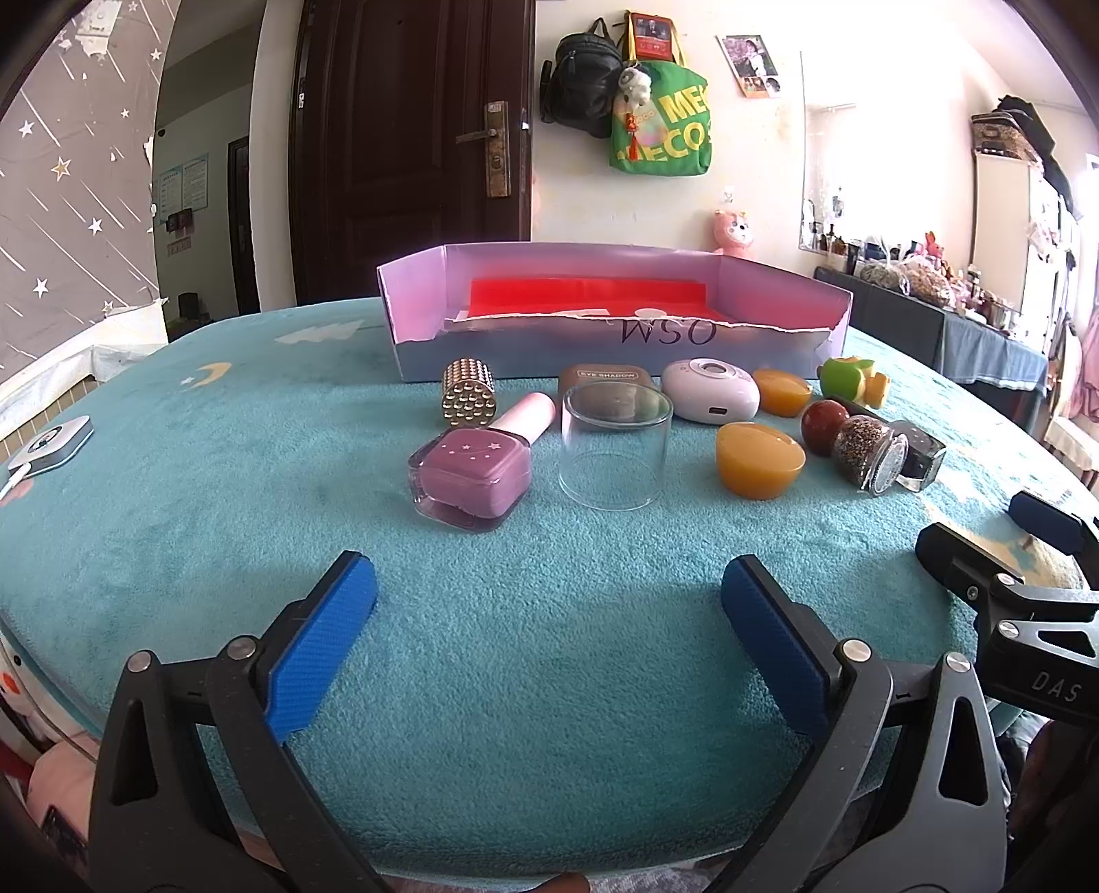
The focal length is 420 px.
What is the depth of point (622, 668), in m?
0.088
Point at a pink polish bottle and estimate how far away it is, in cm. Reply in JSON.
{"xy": [467, 479], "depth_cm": 12.8}
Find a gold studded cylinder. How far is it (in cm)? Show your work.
Position in the image: (467, 379)
Edge pixels: (441, 393), (494, 390)
Apparent size = sqrt((494 - 441)**2 + (393 - 390)**2) = 53 px
True size ~ 2.3 cm
Depth = focal length * true size / apparent size = 420 * 2.3 / 53 = 18.2 cm
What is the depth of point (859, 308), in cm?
108.6
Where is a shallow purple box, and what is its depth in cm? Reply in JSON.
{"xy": [746, 296], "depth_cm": 38.0}
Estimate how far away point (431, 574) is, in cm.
11.4
